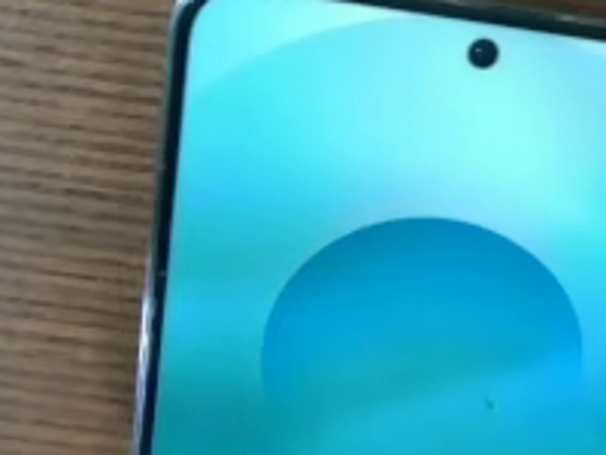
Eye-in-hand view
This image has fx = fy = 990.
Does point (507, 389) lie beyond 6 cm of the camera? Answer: yes
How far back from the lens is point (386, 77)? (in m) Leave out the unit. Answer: 0.111
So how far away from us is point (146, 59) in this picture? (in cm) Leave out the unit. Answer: 12.0
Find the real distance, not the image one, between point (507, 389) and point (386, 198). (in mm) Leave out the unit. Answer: 31
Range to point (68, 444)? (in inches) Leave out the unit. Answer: 5.6
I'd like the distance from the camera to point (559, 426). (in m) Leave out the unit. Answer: 0.128
